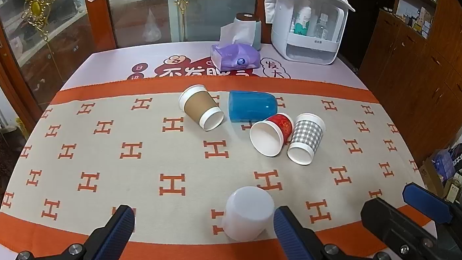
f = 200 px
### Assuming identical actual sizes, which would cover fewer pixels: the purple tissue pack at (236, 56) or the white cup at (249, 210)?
The purple tissue pack.

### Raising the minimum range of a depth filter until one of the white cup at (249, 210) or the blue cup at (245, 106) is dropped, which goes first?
The white cup.

